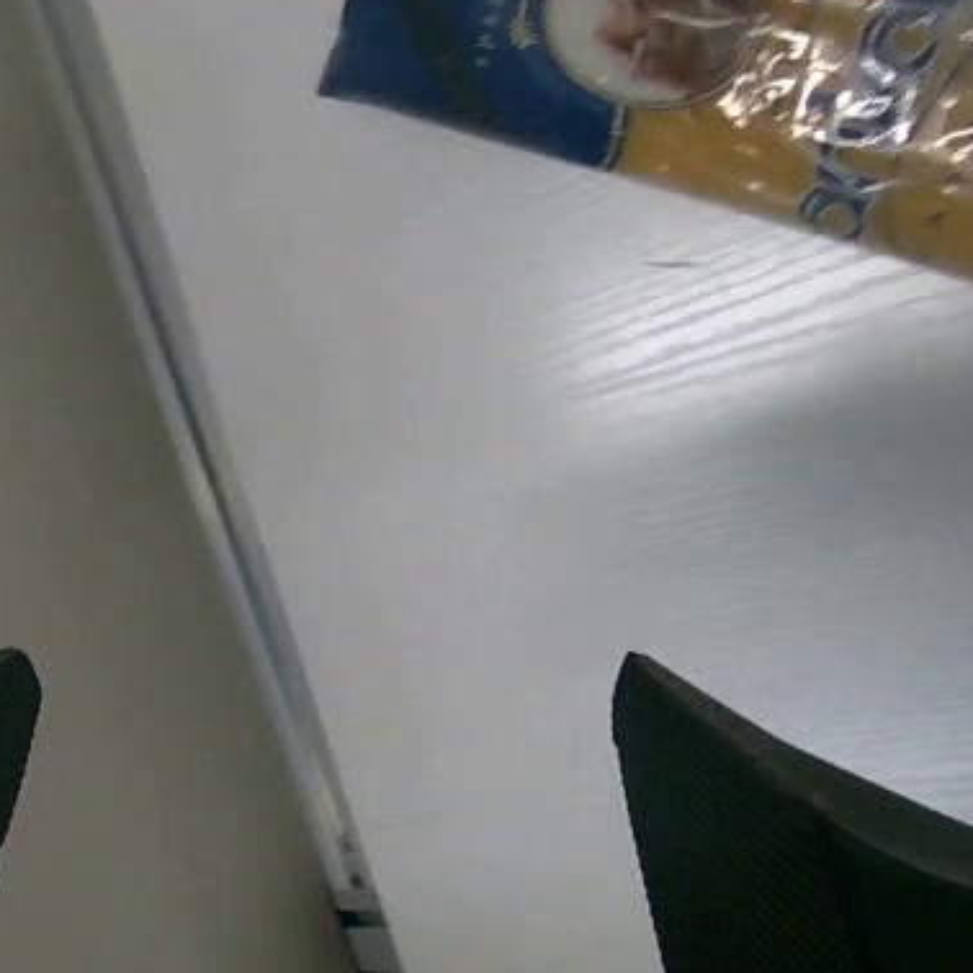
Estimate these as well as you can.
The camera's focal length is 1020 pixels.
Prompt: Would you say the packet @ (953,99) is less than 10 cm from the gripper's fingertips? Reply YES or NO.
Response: NO.

